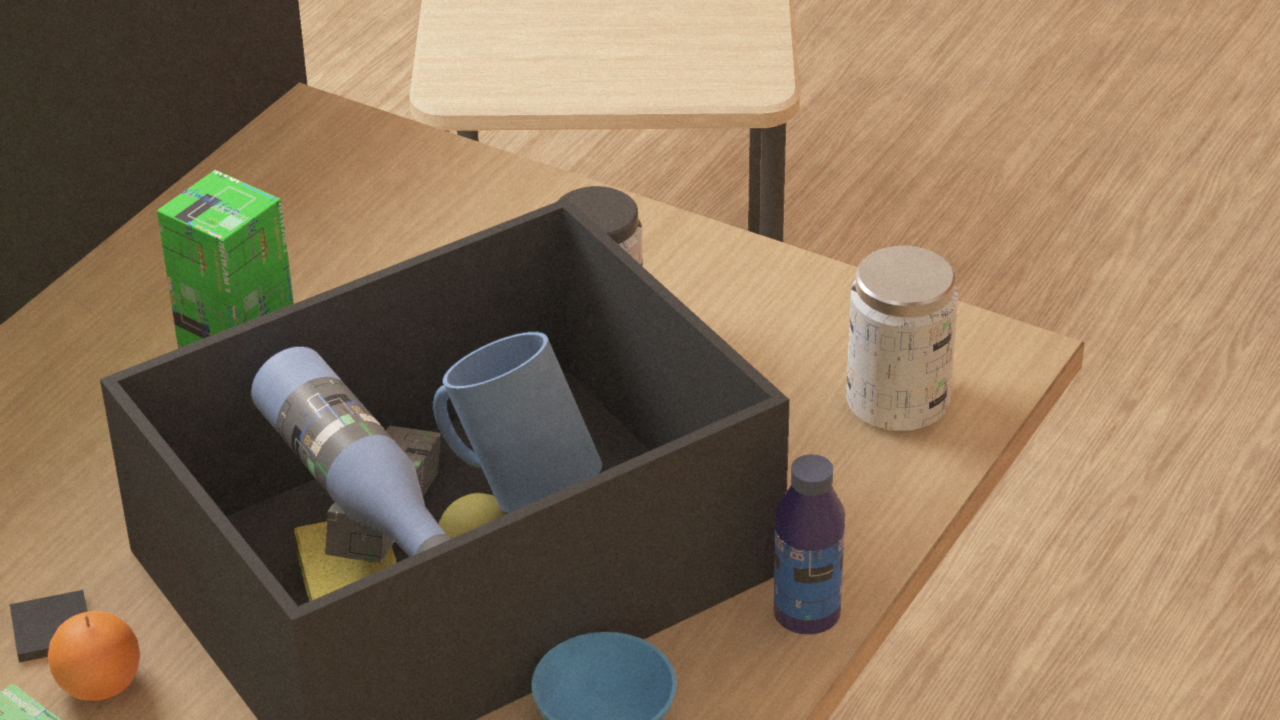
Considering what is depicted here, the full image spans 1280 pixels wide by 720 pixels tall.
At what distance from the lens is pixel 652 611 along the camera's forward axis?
1968 millimetres

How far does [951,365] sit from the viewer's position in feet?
7.033

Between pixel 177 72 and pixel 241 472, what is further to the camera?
pixel 177 72

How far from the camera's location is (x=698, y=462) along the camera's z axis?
6.257 feet

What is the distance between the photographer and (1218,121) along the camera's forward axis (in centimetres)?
378.2

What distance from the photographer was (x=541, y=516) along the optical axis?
1843 mm

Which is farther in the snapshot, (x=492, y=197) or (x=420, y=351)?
(x=492, y=197)

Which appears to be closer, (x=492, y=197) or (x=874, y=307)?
(x=874, y=307)

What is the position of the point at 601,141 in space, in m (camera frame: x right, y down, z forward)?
(-0.054, -0.305, 3.763)

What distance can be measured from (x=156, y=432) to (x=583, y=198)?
448 millimetres

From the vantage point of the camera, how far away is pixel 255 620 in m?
1.834

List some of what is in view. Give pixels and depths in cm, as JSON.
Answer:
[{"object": "bottle", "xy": [345, 448], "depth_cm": 190.6}, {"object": "jar", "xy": [901, 338], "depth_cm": 209.2}]

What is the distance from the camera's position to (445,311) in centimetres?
210.2

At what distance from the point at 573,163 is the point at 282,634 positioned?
1.990 meters

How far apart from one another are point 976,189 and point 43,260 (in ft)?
5.487

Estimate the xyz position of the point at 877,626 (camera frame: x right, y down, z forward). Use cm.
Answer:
(17.5, 19.7, 199.0)

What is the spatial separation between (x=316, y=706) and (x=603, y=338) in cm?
44.8

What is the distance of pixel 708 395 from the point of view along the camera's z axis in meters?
2.015
